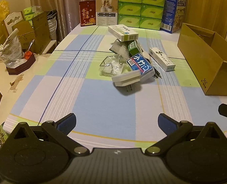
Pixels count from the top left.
Tell me how far it is between the white-and-green carton located at column 123, row 33 and point column 105, row 61. Give it in cm.
12.3cm.
Check which of point column 190, row 17 and the open cardboard box located at column 220, row 71 is farther from the camera.
Point column 190, row 17.
Looking at this photo, is the white-and-green carton located at column 123, row 33 or the checked tablecloth located at column 103, row 101 farther from where the picture was taken?
The white-and-green carton.
